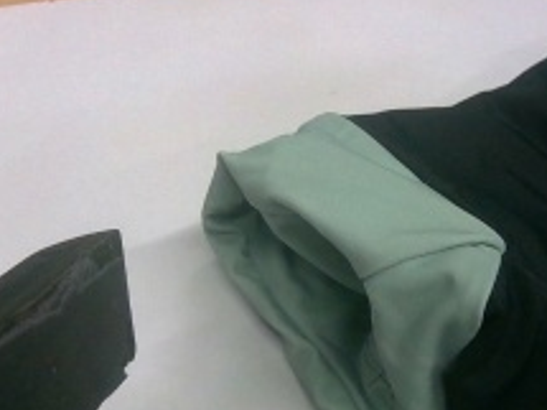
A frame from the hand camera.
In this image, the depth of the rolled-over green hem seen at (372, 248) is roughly 15 centimetres.
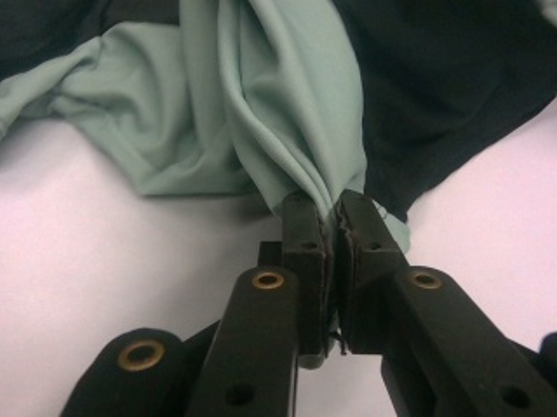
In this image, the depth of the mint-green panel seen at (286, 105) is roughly 11 centimetres.
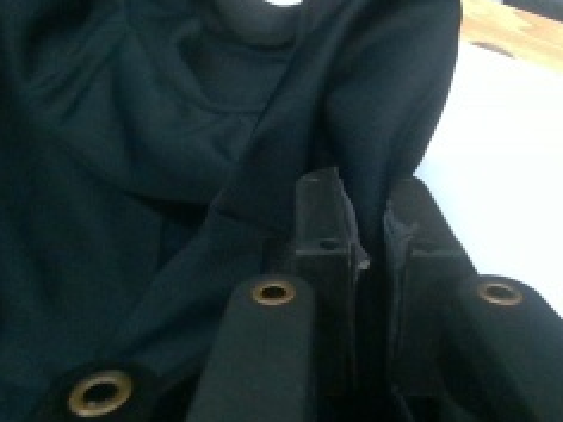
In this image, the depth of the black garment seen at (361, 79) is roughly 12 centimetres.
